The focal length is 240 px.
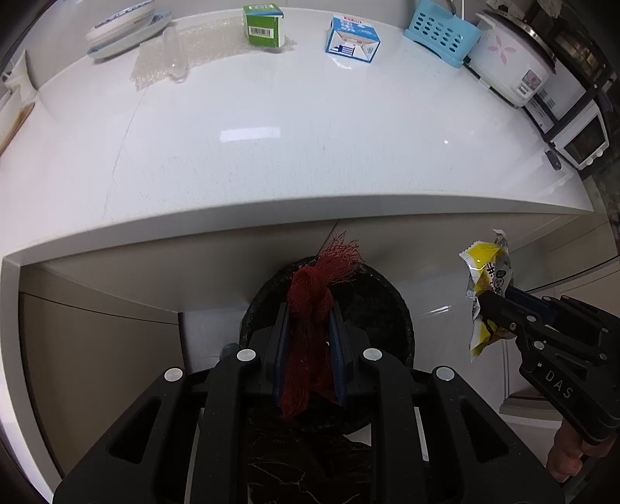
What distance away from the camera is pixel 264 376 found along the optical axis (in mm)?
69

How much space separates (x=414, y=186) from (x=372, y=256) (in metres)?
0.242

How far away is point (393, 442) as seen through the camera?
0.130 feet

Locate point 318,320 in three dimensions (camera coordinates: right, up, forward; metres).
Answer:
(0.005, -0.031, 0.113)

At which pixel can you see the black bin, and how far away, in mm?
(387, 306), 390 mm

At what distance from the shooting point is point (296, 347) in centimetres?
11.0

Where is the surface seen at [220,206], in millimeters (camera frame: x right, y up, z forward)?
(-57, 32, 146)

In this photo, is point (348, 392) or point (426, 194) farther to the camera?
point (426, 194)

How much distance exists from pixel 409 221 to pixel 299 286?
0.223 metres

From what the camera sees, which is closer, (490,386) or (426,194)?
(426,194)

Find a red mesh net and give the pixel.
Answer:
[310,306]

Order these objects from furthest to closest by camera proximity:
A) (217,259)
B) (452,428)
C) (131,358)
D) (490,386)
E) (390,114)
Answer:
(490,386), (131,358), (217,259), (390,114), (452,428)

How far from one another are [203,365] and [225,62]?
955 mm

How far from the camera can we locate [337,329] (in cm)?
9.2

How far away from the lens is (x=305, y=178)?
0.527ft

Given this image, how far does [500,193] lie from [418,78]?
0.681 ft

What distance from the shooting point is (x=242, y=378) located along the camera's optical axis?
6.6cm

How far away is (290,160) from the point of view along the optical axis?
164 mm

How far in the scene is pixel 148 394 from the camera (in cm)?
5.1
